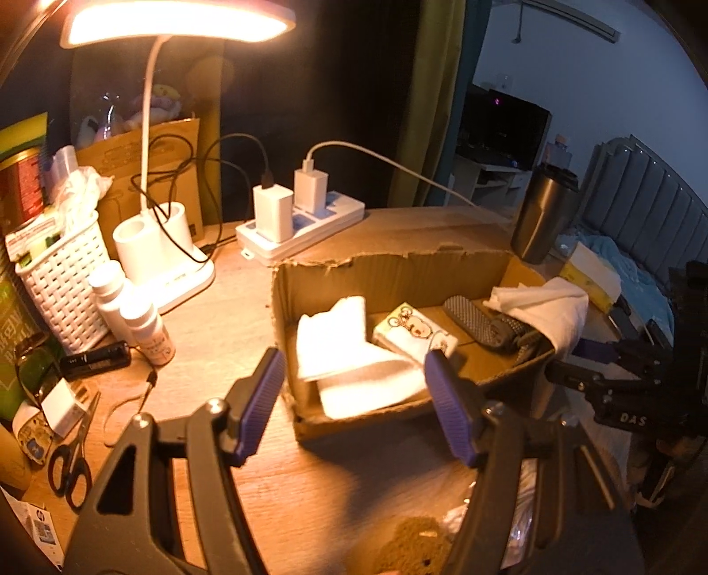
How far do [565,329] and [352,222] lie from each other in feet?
1.04

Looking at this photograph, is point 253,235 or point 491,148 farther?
point 491,148

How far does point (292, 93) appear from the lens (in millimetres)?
597

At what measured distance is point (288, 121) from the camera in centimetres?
64.5

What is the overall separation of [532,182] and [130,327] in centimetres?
52.7

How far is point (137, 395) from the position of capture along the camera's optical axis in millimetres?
159

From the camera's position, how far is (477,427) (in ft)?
0.22

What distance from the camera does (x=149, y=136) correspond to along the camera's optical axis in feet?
0.62

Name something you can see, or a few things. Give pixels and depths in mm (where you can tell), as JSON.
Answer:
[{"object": "white towel", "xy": [549, 304], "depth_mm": 203}, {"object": "open cardboard box", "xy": [390, 261], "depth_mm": 233}, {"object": "printed tissue pack", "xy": [413, 333], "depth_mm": 219}, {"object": "folded white cloth", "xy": [349, 354], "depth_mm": 182}, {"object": "lit desk lamp", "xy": [176, 22]}]

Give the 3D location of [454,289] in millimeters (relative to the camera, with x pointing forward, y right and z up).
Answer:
(278, 111, -4)

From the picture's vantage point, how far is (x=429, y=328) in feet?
0.74

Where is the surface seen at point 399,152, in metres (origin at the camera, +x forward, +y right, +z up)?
(0.837, 0.165, 0.456)

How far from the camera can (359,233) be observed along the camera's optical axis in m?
0.39

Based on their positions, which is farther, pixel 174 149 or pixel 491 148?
pixel 491 148

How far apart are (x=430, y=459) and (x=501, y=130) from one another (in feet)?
6.12

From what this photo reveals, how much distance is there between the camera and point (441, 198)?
109.2 cm

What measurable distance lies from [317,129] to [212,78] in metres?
0.50

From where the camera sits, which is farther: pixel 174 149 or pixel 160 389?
pixel 174 149
